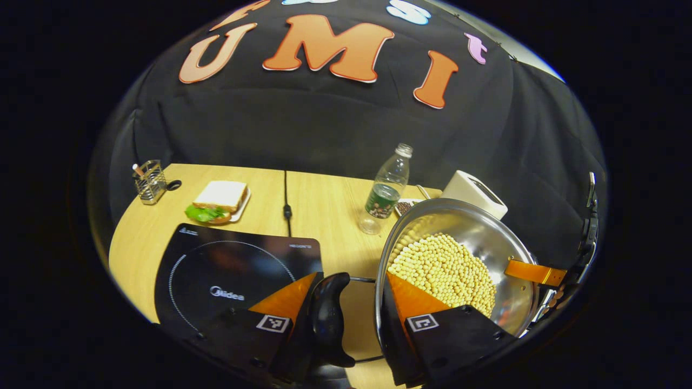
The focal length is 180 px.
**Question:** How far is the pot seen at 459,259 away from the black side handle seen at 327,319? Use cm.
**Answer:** 21.5

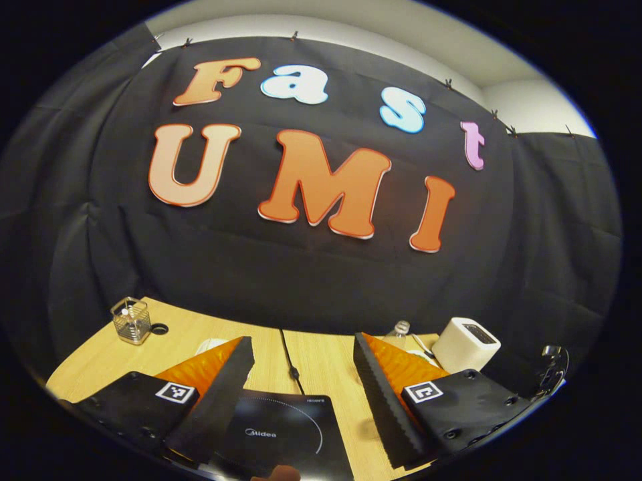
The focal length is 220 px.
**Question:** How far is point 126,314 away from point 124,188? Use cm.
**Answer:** 52.9

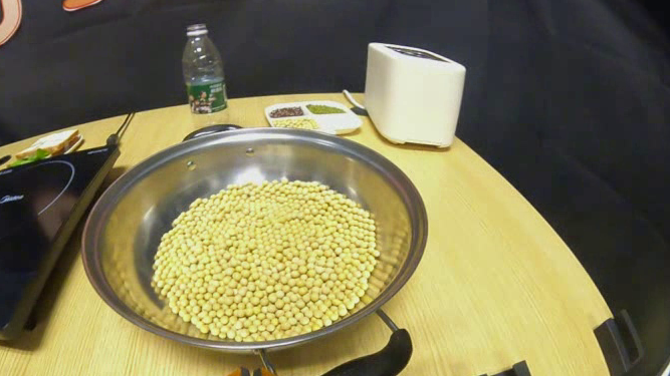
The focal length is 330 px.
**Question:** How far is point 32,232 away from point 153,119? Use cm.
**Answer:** 46.2

